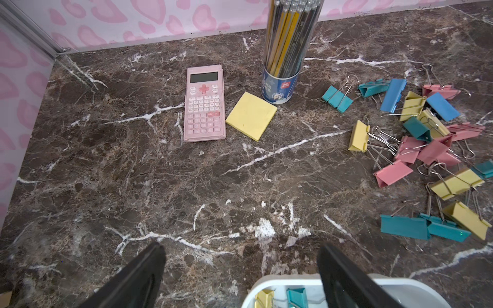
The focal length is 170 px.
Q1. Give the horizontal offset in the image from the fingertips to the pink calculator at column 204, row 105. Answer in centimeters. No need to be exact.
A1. left by 7 centimeters

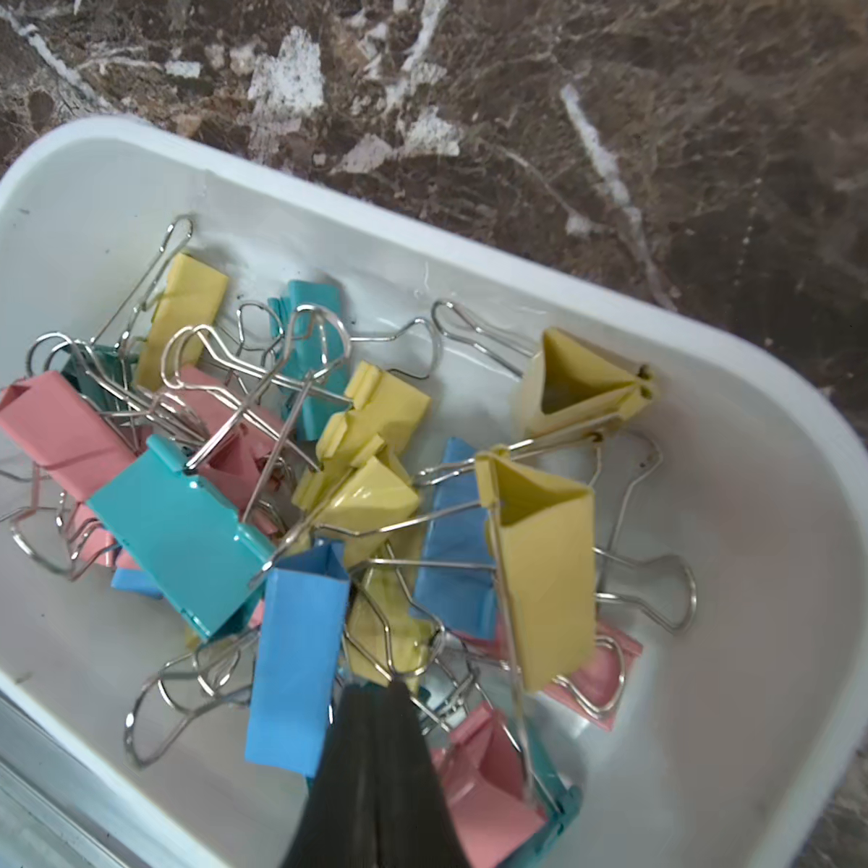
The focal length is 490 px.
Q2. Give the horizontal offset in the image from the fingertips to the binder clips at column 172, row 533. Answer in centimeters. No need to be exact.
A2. left by 5 centimeters

